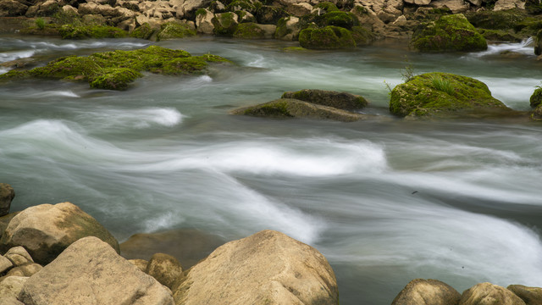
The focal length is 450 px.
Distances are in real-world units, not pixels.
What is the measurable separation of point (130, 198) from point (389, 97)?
635 cm

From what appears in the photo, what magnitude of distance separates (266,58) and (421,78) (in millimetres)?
7723

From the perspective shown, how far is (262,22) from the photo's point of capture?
77.4 ft

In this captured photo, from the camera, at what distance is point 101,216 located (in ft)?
15.7

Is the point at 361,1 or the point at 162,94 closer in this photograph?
the point at 162,94

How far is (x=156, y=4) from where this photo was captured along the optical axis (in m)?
27.5

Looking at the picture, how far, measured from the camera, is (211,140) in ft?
24.0

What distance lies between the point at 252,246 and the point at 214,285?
1.16ft

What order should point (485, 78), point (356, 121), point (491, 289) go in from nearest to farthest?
point (491, 289)
point (356, 121)
point (485, 78)

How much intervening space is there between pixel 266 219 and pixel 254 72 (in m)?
8.40

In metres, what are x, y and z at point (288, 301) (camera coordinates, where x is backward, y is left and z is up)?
(-2.49, -0.10, -0.81)

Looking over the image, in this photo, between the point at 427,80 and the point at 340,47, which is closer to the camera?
the point at 427,80

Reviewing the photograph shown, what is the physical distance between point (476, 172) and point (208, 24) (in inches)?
745

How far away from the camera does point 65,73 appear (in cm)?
1108

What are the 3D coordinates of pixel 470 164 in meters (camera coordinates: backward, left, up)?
(-6.02, -2.64, -0.16)

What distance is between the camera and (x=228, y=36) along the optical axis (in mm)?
21953

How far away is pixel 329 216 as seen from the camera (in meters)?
4.87

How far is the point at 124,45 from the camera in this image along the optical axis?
19.0 m

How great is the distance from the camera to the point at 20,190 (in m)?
5.21

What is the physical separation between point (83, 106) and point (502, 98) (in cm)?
867

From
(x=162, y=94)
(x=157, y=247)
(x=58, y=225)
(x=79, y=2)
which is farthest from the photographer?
(x=79, y=2)

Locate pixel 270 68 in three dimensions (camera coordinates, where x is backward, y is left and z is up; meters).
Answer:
(-13.65, 0.01, 2.53)

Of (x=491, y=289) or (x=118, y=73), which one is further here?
(x=118, y=73)
